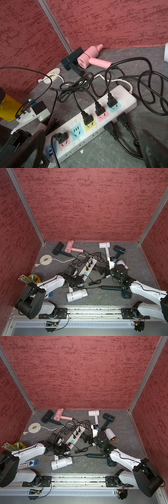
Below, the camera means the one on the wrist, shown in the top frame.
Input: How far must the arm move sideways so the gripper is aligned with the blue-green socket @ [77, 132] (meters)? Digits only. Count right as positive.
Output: -0.043
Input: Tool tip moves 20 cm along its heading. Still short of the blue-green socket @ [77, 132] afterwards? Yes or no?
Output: no
